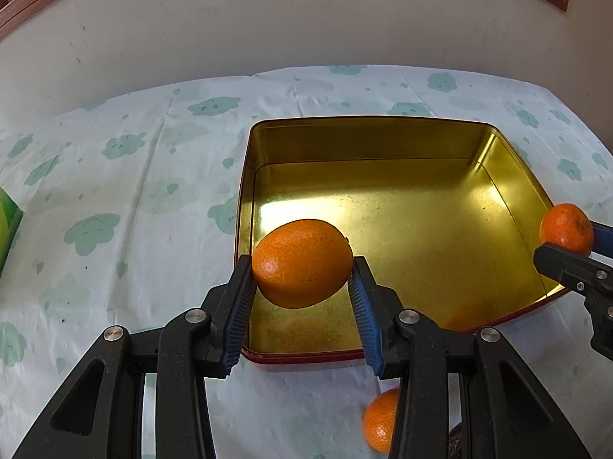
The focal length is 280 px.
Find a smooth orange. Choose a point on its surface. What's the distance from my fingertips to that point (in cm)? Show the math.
Where the fingertips would meet: pixel (301, 262), depth: about 13.1 cm
Smooth orange: pixel (300, 263), depth: about 9.7 cm
Ahead = object depth - fingertip depth = 9.7 - 13.1 = -3.4 cm
Right of the fingertips: about 0.0 cm
Down from the fingertips: about -0.9 cm
Total distance = sqrt(ahead^2 + right^2 + down^2) = sqrt((-3.4)^2 + 0.0^2 + (-0.9)^2) = 3.5 cm
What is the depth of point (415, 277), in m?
0.180
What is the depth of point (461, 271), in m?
0.181
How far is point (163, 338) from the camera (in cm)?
6.0
